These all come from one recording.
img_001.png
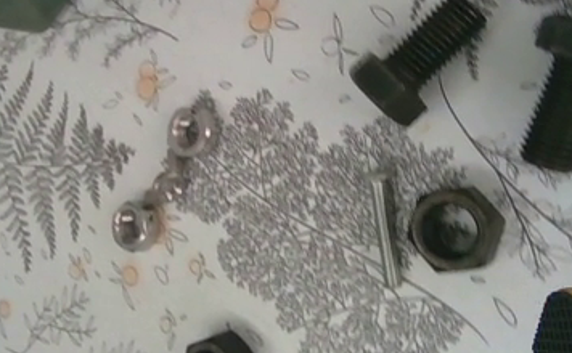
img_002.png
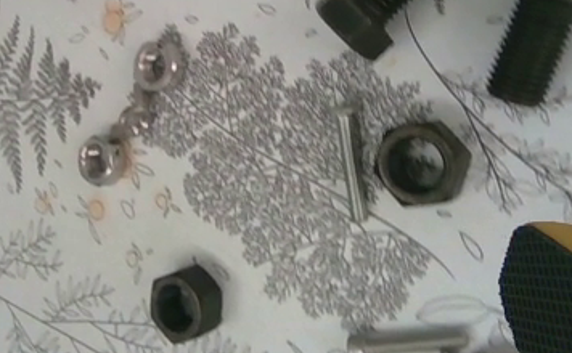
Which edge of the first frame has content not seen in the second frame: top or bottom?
Top.
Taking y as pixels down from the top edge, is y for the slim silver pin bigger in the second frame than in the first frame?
No.
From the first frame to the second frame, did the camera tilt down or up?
Down.
